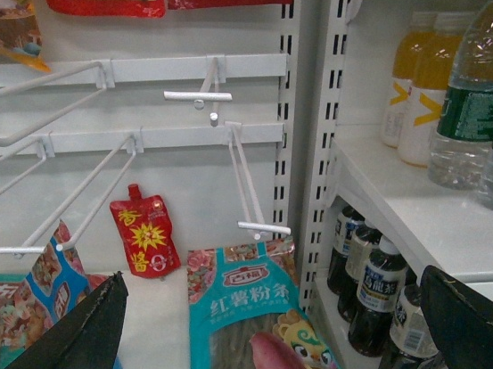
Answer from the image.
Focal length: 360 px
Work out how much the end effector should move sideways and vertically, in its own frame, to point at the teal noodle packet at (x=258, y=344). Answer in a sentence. Move 1.8 cm right and 31.6 cm down.
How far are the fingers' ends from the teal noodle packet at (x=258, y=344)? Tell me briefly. Estimated at 39.6 cm.
